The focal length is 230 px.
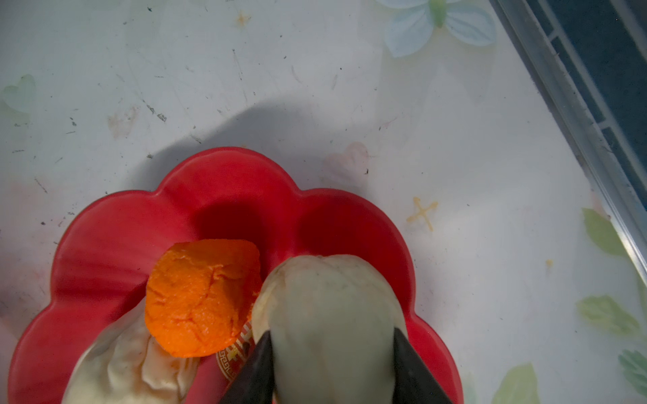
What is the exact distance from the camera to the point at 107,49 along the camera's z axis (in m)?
0.201

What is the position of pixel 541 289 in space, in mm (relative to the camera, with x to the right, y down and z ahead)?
(156, 53, 166)

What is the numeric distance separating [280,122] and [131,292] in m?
0.161

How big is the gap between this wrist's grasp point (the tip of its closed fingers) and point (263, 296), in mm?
32

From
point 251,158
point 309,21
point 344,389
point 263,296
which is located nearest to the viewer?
point 344,389

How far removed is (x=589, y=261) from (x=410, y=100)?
172 millimetres

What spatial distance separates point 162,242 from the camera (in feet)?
0.524

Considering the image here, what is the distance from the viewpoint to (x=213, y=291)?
116 millimetres

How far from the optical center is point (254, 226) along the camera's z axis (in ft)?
0.538

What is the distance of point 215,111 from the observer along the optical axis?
0.191 m

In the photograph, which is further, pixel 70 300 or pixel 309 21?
pixel 309 21

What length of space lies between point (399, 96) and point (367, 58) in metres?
0.040

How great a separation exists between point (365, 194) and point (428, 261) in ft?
0.218

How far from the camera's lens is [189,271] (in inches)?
4.57

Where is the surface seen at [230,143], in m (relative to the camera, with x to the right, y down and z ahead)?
(-0.082, -0.052, 0.188)

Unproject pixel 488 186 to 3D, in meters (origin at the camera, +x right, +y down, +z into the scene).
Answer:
(0.121, -0.018, 0.173)

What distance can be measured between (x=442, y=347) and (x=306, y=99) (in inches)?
7.23

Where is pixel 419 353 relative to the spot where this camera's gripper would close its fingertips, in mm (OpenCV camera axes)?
(51, 22, 30)

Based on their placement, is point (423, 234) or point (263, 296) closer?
point (263, 296)

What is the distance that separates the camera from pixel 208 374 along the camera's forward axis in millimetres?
173

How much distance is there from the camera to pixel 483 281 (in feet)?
0.555

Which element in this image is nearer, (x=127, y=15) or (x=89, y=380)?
(x=89, y=380)

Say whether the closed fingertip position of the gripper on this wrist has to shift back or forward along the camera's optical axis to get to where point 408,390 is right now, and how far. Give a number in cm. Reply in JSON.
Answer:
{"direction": "back", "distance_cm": 2.1}

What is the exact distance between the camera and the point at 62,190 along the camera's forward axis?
196 mm

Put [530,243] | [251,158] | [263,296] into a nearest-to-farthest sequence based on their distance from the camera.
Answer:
[263,296]
[251,158]
[530,243]

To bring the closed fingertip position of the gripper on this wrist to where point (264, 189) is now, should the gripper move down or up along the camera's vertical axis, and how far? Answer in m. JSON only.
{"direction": "up", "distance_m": 0.063}

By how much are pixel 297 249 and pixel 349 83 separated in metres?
0.131
